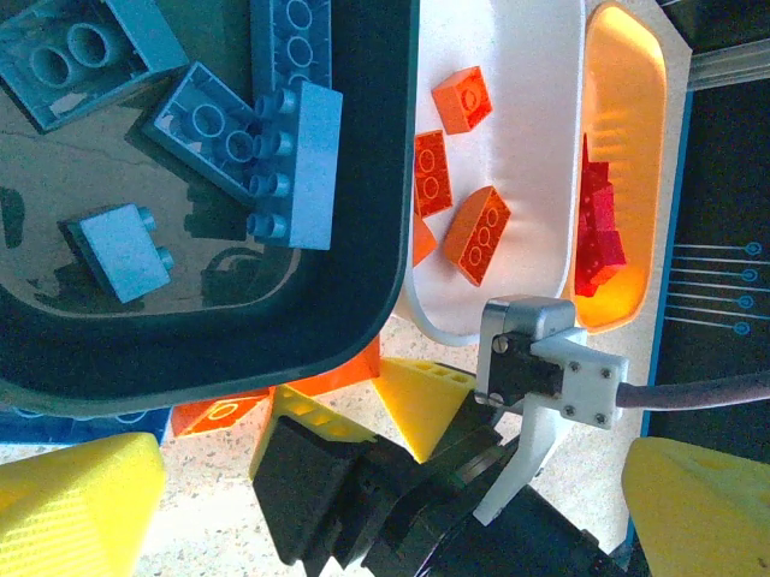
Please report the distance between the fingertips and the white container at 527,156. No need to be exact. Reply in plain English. From the fingertips, the distance to the white container at 527,156 comes to 291 millimeters.
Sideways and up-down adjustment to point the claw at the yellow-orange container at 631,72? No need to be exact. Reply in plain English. Lining up the fingers on the yellow-orange container at 631,72 means moving them 210 millimeters right and 56 millimeters up.
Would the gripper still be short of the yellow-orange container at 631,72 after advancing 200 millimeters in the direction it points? Yes
